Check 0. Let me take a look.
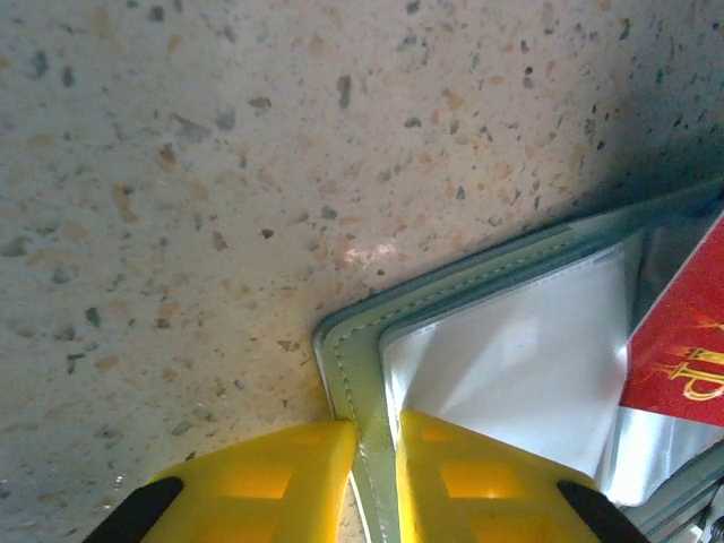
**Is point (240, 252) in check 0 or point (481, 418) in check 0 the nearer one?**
In the comparison between point (240, 252) in check 0 and point (481, 418) in check 0, the closer to the camera is point (240, 252) in check 0.

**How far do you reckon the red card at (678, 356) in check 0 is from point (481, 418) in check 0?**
A string stretched from the red card at (678, 356) in check 0 to point (481, 418) in check 0 would measure 4.7 cm.

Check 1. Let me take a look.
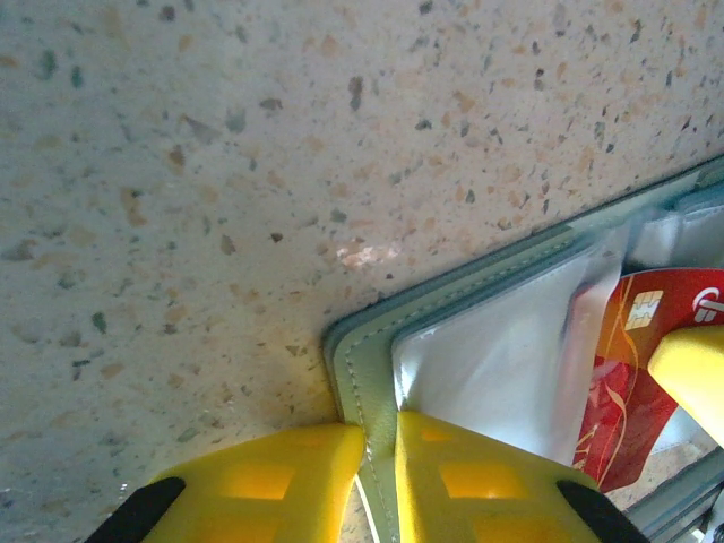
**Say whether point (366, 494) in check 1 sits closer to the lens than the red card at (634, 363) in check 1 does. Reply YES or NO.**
YES

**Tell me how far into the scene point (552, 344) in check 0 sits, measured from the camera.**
The distance between the camera and point (552, 344) in check 0 comes out to 9.7 cm.

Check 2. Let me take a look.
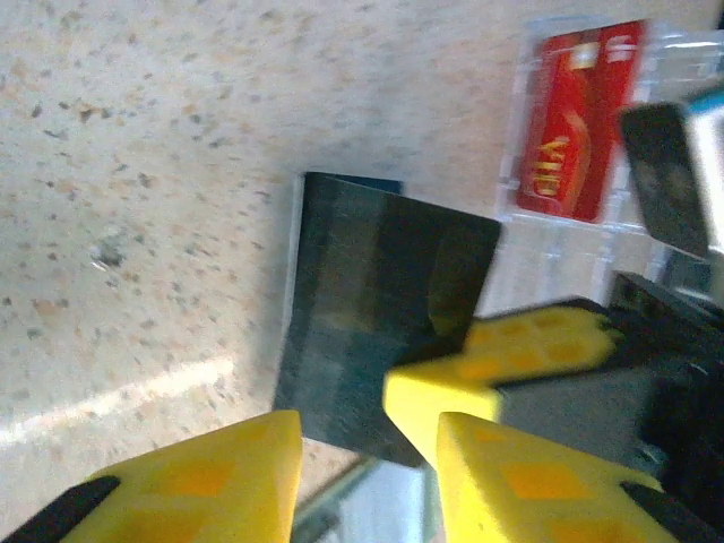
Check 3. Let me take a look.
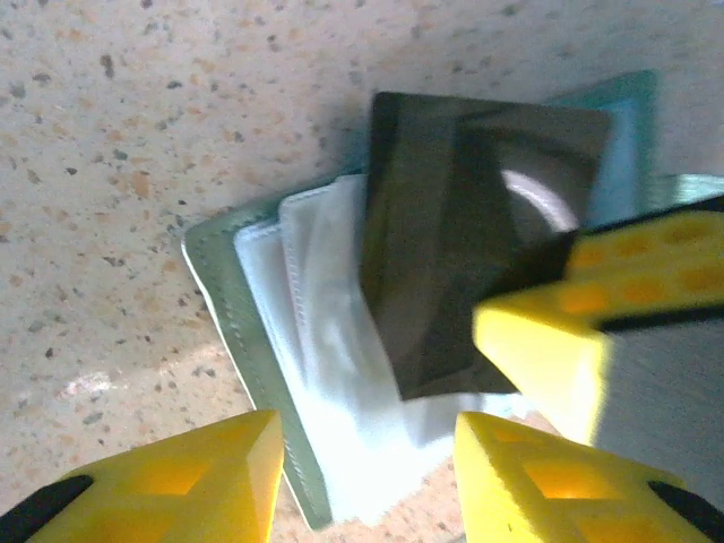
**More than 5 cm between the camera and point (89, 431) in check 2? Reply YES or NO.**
YES

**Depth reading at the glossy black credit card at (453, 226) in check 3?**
The glossy black credit card at (453, 226) in check 3 lies at roughly 10.8 cm from the camera.

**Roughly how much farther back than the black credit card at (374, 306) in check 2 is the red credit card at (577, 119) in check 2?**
The depth offset of the red credit card at (577, 119) in check 2 relative to the black credit card at (374, 306) in check 2 is 7.9 cm.

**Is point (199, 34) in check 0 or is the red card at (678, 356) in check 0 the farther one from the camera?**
Given point (199, 34) in check 0 and the red card at (678, 356) in check 0, the farther one from the lens is the red card at (678, 356) in check 0.

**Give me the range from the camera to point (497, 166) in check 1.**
Relative to the camera, point (497, 166) in check 1 sits at a depth of 7.9 cm.

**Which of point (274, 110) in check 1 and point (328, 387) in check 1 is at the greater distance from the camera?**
Of the pair point (274, 110) in check 1 and point (328, 387) in check 1, the one farther out is point (328, 387) in check 1.

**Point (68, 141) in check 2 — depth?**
The range from the camera to point (68, 141) in check 2 is 9.7 cm.

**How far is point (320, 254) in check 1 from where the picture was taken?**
Seen from the camera, point (320, 254) in check 1 lies at a depth of 6.9 cm.

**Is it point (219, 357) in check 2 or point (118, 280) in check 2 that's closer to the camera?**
Looking at point (219, 357) in check 2 and point (118, 280) in check 2, what sits nearer the lens is point (118, 280) in check 2.

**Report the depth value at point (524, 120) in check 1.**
The range from the camera to point (524, 120) in check 1 is 7.7 cm.

